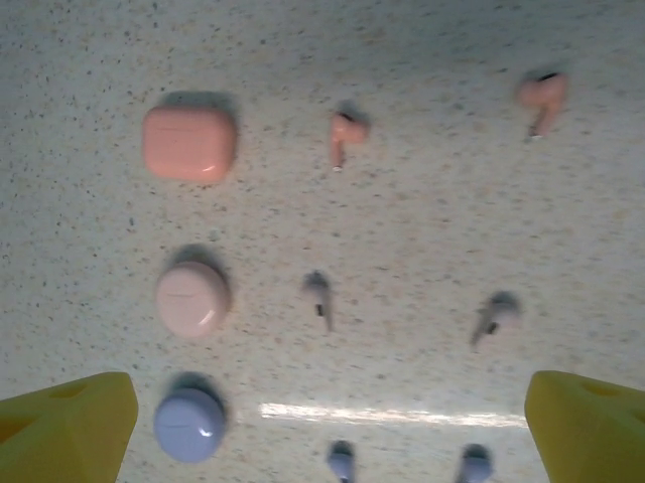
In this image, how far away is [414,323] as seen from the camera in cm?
23.0

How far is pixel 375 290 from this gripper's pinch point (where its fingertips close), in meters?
0.145

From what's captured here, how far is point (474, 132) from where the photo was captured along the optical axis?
0.697 feet

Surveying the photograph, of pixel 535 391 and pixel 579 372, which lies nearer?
pixel 535 391

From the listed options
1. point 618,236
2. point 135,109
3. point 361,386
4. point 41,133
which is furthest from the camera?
point 41,133

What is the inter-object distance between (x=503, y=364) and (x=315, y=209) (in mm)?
139

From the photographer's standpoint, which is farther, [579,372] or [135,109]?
[135,109]

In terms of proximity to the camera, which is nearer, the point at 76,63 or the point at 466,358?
the point at 466,358

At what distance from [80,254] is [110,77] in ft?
0.416

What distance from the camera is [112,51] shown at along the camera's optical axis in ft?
0.863

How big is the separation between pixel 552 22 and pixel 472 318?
0.524 feet

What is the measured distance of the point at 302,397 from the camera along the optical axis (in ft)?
0.829

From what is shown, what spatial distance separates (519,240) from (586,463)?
155mm

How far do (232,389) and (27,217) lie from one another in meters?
0.204

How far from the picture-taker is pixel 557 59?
199 mm

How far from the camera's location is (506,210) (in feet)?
0.696

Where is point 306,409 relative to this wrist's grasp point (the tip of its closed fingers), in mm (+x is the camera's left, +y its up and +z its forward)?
(12, -71, 160)

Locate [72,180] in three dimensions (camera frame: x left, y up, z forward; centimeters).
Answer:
(18.2, 4.7, 28.2)

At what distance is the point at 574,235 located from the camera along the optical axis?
20.5 centimetres

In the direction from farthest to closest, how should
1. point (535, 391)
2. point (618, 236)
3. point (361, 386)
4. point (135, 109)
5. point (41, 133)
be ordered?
point (41, 133) > point (135, 109) > point (361, 386) > point (618, 236) > point (535, 391)

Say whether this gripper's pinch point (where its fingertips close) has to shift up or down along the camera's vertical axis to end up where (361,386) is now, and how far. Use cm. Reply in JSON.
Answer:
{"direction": "down", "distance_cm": 5.2}

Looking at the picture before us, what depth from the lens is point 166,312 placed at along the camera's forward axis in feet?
0.817

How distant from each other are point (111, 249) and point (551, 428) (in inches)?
11.11

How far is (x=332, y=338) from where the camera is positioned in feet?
0.801

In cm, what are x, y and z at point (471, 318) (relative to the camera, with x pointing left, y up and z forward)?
(-8.3, -4.1, 22.2)

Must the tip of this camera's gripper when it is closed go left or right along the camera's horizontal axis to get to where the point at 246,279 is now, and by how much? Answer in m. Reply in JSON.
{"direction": "left", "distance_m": 0.051}

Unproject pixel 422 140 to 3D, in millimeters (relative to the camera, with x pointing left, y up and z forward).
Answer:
(-55, 59, 219)
